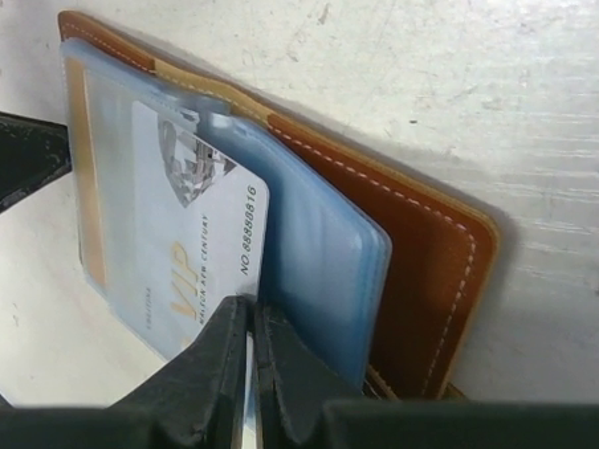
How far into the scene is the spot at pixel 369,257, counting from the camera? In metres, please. It's about 0.117 m away.
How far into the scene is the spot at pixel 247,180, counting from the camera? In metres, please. It's about 0.136 m away.
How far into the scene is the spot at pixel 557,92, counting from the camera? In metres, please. It's about 0.093 m away.
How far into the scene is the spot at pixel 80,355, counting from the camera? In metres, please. It's about 0.291 m away.
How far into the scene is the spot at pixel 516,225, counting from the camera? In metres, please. It's about 0.105 m away.
